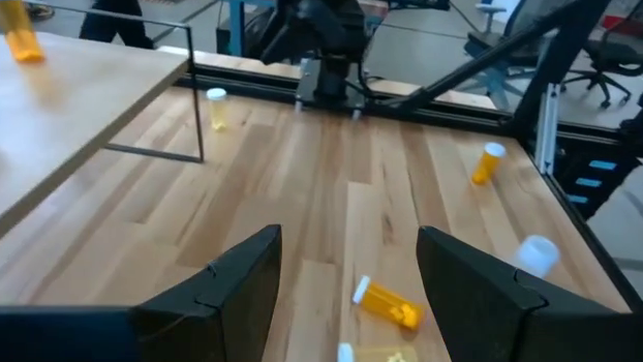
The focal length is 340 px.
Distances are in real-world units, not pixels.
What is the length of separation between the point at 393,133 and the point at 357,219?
227 mm

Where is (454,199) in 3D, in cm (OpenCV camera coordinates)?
(18.5, 2.5, 46.3)

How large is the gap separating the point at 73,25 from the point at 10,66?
3417 millimetres

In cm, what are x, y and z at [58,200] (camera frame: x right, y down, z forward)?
(-30.0, 2.2, 38.2)

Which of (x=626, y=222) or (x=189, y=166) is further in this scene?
(x=626, y=222)

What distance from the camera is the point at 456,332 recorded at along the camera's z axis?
0.267 feet

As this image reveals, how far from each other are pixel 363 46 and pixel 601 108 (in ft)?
11.078

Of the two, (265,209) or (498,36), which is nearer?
(265,209)

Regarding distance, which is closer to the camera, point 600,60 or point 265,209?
point 265,209

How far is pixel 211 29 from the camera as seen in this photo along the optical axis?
3.215 meters

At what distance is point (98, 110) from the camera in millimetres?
269

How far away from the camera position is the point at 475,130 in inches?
24.26

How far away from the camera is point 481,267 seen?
0.075 metres

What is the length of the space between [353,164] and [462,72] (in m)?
0.251

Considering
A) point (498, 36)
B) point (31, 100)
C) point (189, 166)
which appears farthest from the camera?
point (498, 36)

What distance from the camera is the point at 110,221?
0.367 m

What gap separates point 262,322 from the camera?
0.083m

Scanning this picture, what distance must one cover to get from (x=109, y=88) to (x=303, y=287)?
0.256m

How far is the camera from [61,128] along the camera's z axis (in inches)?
9.67

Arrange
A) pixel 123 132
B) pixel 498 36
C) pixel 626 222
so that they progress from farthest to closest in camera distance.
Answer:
pixel 498 36
pixel 626 222
pixel 123 132

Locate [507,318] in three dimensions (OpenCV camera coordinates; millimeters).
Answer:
(35, 26, 62)

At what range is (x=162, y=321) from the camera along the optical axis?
0.135ft
